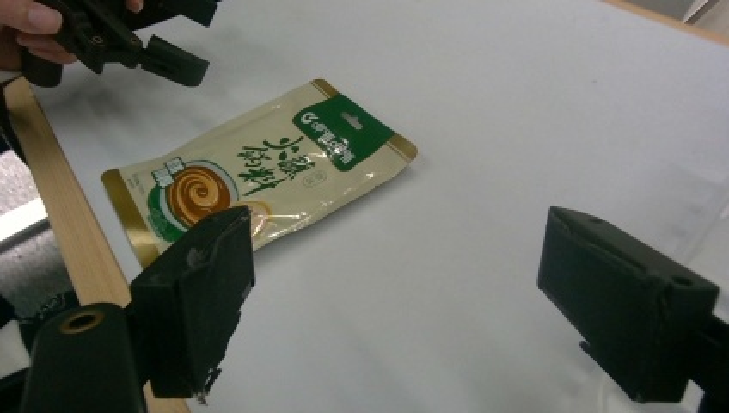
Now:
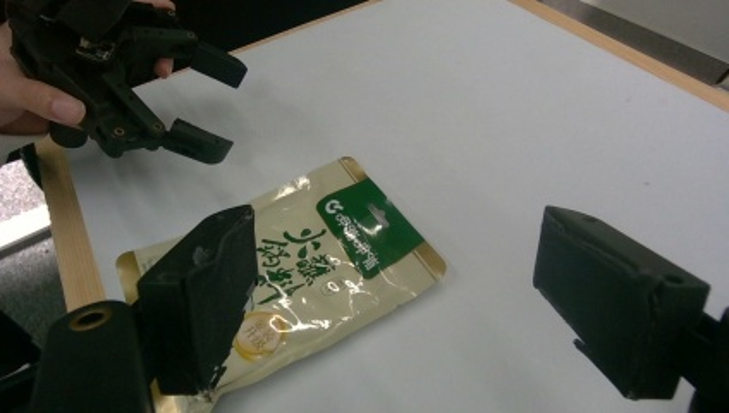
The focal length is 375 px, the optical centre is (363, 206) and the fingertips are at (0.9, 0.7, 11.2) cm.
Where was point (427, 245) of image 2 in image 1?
[398, 136]
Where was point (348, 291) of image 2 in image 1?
[327, 182]
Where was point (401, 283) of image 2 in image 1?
[377, 169]
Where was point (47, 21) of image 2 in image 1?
out of view
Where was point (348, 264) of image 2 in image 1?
[326, 161]
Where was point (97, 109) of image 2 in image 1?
[73, 17]
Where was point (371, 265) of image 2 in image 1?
[348, 159]
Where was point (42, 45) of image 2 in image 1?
out of view
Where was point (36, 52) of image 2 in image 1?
out of view
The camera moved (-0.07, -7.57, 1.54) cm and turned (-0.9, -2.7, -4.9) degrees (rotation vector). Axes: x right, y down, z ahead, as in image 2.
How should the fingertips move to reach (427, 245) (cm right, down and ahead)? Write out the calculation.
Match in image 1: (398, 136)
Lens distortion: small
Corrected for the turn = (398, 136) rotated by (0.9, 2.7, 4.9) degrees = (422, 133)
Disparity in y = 133 - 245 = -112 px
Pixels from centre = 133 - 206 = -73 px
Depth = (focal length × move down - pixels from centre × move ahead) / disparity = (375 × (-7.57) - (-73) × 1.54) / (-112) = (-2838.75 - (-112.42)) / (-112) = -2726.33 / (-112) = 24.3 cm
Right of the camera = (x - centre x) × depth / focal length = (427 - 363) × 24.3 / 375 = 4.1 cm
Down from the camera = (y - centre y) × depth / focal length = (245 - 206) × 24.3 / 375 = 2.5 cm
Offset = (right, down, depth) - fingertips = (4.1, 2.5, 24.3) - (0.9, 0.7, 11.2) = (3.2, 1.8, 13.1) cm
Would the fingertips close on that exact spot? no
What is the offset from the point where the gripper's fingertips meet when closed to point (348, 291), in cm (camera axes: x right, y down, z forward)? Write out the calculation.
Match in image 1: (327, 182)
Lens distortion: small
Corrected for the turn = (327, 182) rotated by (0.9, 2.7, 4.9) degrees = (347, 174)
Disparity in y = 174 - 291 = -117 px
Pixels from centre = 174 - 206 = -32 px
Depth = (focal length × move down - pixels from centre × move ahead) / disparity = (375 × (-7.57) - (-32) × 1.54) / (-117) = (-2838.75 - (-49.28)) / (-117) = -2789.47 / (-117) = 23.8 cm
Right of the camera = (x - centre x) × depth / focal length = (348 - 363) × 23.8 / 375 = -1.0 cm
Down from the camera = (y - centre y) × depth / focal length = (291 - 206) × 23.8 / 375 = 5.4 cm
Offset = (right, down, depth) - fingertips = (-1.0, 5.4, 23.8) - (0.9, 0.7, 11.2) = (-1.9, 4.7, 12.6) cm
Would the fingertips close on that exact spot? no
